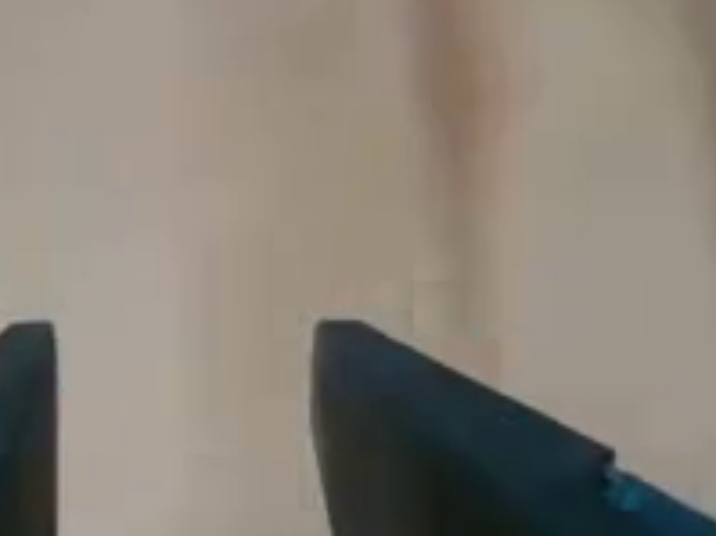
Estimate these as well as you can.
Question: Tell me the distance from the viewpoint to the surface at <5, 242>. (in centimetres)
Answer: 22.6 cm

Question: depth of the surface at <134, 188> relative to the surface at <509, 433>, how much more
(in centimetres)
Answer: 14.3 cm

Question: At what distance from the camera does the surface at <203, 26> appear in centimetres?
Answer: 24.0 cm

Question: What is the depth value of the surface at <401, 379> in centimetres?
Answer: 9.5 cm

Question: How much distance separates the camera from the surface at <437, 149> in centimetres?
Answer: 23.2 cm

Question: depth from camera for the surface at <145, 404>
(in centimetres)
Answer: 21.7 cm

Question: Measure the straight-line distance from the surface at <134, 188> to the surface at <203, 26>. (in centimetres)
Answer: 3.8 cm

